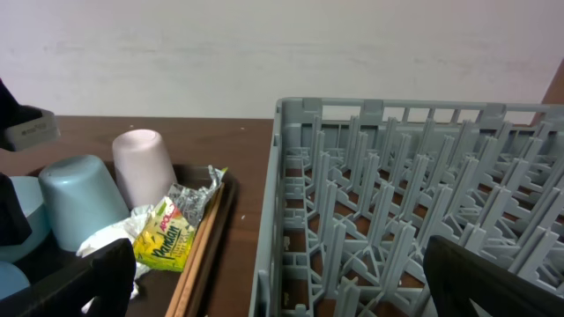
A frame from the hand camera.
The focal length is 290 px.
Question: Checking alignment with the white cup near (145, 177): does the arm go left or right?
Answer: Left.

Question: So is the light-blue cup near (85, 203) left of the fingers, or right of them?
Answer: Left.

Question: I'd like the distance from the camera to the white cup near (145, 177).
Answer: Around 13.2in.

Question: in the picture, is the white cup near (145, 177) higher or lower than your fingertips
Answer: Higher.

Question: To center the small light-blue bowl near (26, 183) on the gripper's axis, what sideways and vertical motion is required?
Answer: 11.6in left, then 3.7in down.

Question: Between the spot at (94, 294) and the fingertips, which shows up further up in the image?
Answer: The fingertips.

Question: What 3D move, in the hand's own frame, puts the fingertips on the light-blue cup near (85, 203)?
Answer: 7.6in left, then 3.5in down, then 6.5in forward.

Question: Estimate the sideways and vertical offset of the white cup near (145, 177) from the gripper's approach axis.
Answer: 6.3in left, then 3.5in down.

